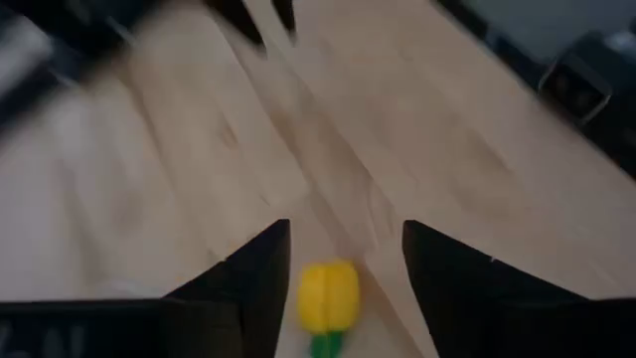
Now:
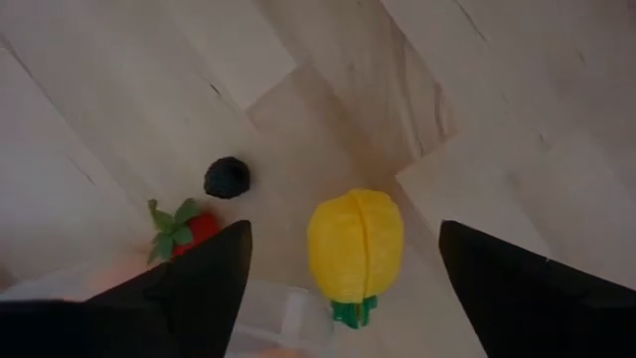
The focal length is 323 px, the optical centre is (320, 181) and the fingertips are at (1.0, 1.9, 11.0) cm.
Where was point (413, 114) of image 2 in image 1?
[375, 219]
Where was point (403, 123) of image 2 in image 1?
[369, 224]
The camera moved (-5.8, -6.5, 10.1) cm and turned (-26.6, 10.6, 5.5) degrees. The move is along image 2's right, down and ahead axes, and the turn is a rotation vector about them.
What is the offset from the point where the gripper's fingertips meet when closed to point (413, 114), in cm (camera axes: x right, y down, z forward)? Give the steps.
In image 1: (375, 219)
Lens distortion: small
Without the rotation = (375, 219) rotated by (26.6, -10.6, -5.5) degrees = (311, 62)
Disparity in x = 311 - 413 = -102 px
Pixels from centre = 311 - 320 = -9 px
Depth = (focal length * move right - pixels from centre * move ahead) / disparity = (323 * (-5.8) - (-9) * 10.1) / (-102) = (-1873.4 - (-90.9)) / (-102) = -1782.5 / (-102) = 17.5 cm
Right of the camera = (x - centre x) * depth / focal length = (413 - 320) * 17.5 / 323 = 5.0 cm
Down from the camera = (y - centre y) * depth / focal length = (114 - 181) * 17.5 / 323 = -3.6 cm
From the fingertips = (right, down, depth) - fingertips = (5.0, -3.6, 17.5) - (1.0, 1.9, 11.0) = (4.0, -5.5, 6.5) cm
Would closing now pinch that exact spot? no
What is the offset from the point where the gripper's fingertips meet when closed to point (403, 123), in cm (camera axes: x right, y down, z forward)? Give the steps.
In image 1: (369, 224)
Lens distortion: small
Without the rotation = (369, 224) rotated by (26.6, -10.6, -5.5) degrees = (305, 68)
Disparity in x = 305 - 403 = -98 px
Pixels from centre = 305 - 320 = -15 px
Depth = (focal length * move right - pixels from centre * move ahead) / disparity = (323 * (-5.8) - (-15) * 10.1) / (-98) = (-1873.4 - (-151.5)) / (-98) = -1721.9 / (-98) = 17.6 cm
Right of the camera = (x - centre x) * depth / focal length = (403 - 320) * 17.6 / 323 = 4.5 cm
Down from the camera = (y - centre y) * depth / focal length = (123 - 181) * 17.6 / 323 = -3.2 cm
From the fingertips = (right, down, depth) - fingertips = (4.5, -3.2, 17.6) - (1.0, 1.9, 11.0) = (3.5, -5.1, 6.6) cm
Would closing now pinch that exact spot? no
